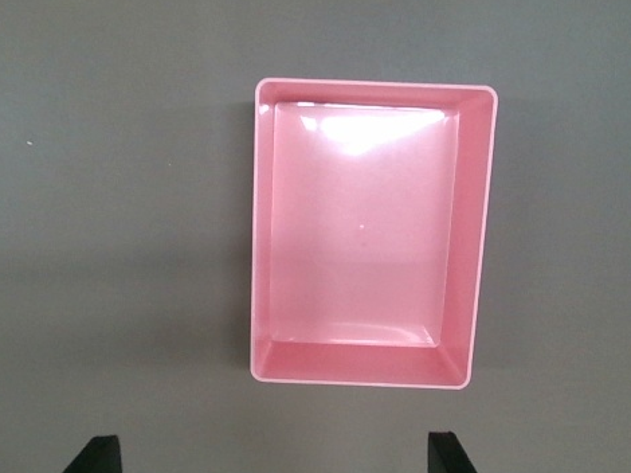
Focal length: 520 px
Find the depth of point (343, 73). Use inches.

Point (343, 73) sits about 24.1 inches away.

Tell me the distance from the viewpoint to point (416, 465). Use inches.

The camera is 27.0 inches from point (416, 465).

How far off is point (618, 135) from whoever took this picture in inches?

Roughly 24.3 inches.

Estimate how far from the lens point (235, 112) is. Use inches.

I'd estimate 24.4 inches.

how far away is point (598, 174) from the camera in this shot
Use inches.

The depth is 24.5 inches.

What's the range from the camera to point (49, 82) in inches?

That's 24.3 inches.

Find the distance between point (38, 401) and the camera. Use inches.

26.8 inches.

